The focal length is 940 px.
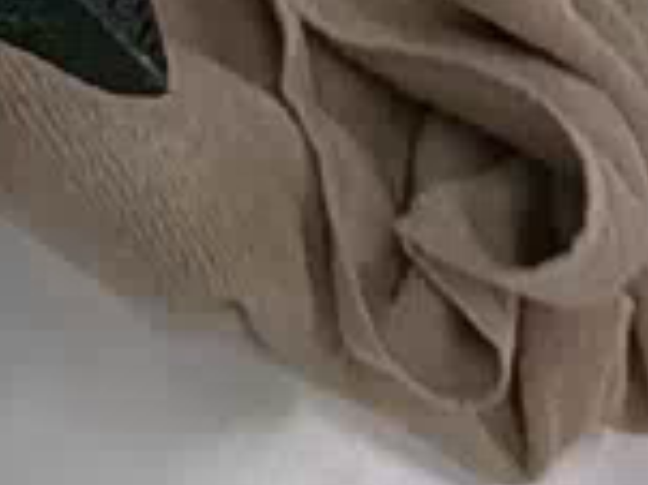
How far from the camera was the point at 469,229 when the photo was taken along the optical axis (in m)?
0.29

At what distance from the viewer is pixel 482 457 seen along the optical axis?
309 mm

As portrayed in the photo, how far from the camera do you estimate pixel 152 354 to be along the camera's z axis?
0.795ft

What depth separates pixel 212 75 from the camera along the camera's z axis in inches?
10.04

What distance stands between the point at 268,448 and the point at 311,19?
0.12 m

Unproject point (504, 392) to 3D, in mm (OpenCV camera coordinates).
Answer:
(58, 48, 294)

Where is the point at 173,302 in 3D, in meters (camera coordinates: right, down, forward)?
(-0.036, 0.016, 0.247)

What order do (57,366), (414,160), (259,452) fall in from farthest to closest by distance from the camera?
(414,160), (259,452), (57,366)

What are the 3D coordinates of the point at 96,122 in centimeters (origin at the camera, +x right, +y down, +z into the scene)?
(-4.9, -2.6, 22.8)

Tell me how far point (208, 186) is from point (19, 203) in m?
0.04

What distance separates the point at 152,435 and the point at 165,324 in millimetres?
28

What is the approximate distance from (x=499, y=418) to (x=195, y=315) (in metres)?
0.12

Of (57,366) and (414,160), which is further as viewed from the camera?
(414,160)

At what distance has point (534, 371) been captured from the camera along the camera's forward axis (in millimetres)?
313

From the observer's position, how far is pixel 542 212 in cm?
31.0

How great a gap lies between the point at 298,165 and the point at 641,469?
23.2 cm

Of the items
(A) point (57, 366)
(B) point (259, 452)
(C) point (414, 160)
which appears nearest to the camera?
(A) point (57, 366)

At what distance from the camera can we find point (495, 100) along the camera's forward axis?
295mm

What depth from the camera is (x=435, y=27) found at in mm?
330

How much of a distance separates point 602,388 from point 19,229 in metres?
0.20

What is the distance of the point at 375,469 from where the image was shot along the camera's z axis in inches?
11.13
